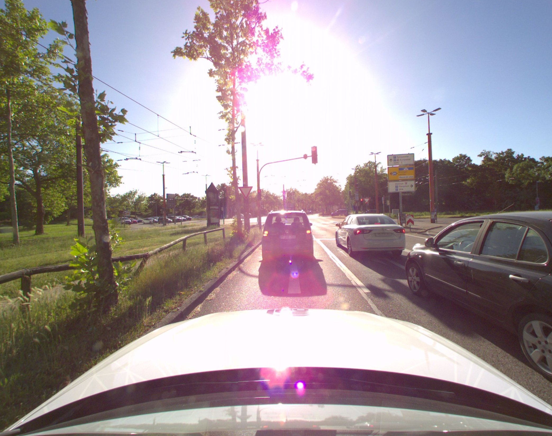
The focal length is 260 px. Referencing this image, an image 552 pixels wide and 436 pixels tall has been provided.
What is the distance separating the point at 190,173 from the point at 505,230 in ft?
73.6

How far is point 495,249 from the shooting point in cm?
316

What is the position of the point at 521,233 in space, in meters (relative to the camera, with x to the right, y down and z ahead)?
(2.63, 0.17, 2.66)

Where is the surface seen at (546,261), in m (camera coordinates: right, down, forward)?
(2.64, 0.42, 2.43)

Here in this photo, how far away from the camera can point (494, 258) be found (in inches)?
114

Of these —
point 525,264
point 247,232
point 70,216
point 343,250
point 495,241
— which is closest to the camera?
point 525,264

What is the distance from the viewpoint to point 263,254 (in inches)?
382

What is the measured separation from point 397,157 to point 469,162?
56396 millimetres

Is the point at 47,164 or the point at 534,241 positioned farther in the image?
the point at 47,164

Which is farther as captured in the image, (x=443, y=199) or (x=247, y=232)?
(x=443, y=199)

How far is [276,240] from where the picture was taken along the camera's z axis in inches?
316

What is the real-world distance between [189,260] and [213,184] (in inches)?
977

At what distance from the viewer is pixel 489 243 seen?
320cm

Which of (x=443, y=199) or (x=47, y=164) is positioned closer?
(x=47, y=164)

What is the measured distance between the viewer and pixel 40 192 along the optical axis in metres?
27.8

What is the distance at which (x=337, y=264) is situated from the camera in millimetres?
7494

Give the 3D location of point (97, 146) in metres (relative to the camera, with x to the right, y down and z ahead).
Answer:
(-2.53, -1.01, 3.71)

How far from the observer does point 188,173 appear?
22.6 m

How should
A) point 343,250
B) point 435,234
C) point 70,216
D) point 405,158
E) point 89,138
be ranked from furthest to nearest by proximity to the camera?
1. point 70,216
2. point 405,158
3. point 343,250
4. point 435,234
5. point 89,138

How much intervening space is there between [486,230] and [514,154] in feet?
258

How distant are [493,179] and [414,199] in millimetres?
17945

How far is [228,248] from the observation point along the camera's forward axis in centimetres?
956

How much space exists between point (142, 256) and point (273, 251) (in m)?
3.79
